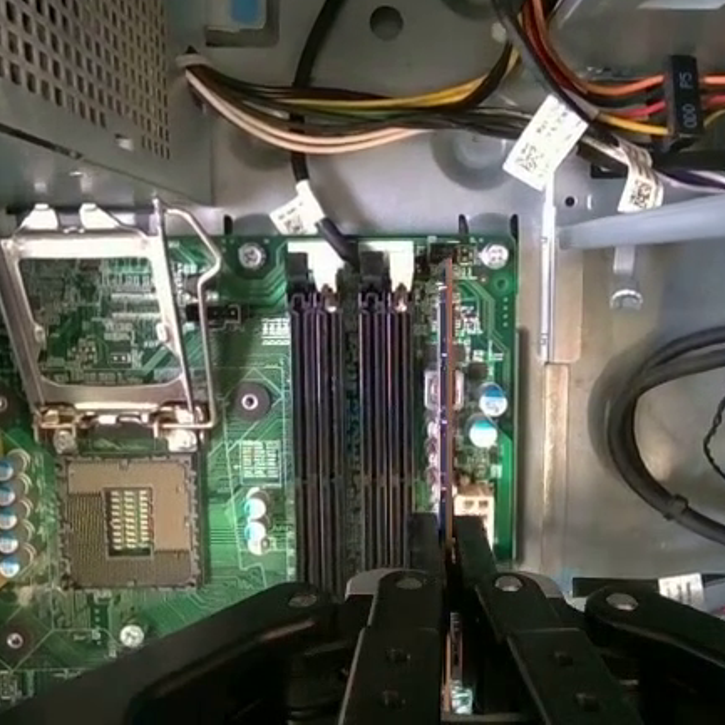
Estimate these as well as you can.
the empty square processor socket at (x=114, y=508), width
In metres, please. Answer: 0.040 m
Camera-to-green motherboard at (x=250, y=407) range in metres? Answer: 0.200 m
